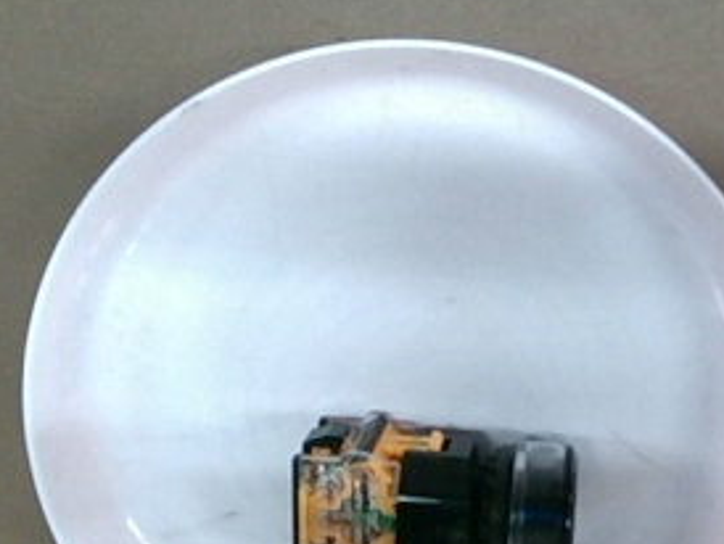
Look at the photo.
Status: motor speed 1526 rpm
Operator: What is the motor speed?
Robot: 1526 rpm
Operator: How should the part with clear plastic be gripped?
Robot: Gently, by its solid sides
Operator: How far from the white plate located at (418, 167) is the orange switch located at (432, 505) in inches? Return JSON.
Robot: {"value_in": 3.1}
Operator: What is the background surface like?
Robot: A plain brownish-grey surface
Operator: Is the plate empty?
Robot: No, there is an object on it.
